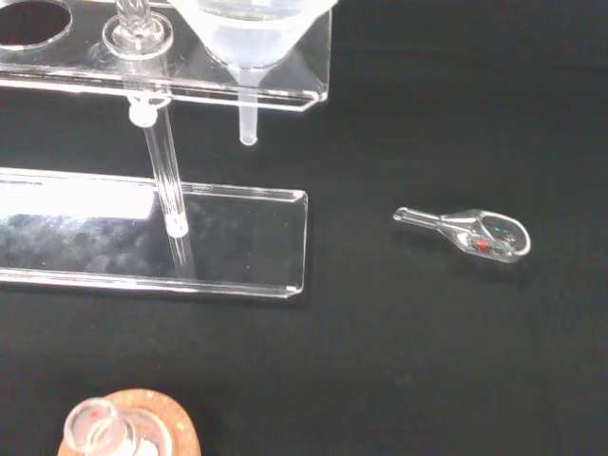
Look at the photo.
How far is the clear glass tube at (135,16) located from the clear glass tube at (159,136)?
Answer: 79 millimeters
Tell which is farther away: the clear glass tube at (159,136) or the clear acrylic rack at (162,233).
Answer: The clear acrylic rack
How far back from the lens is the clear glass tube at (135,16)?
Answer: 295 millimeters
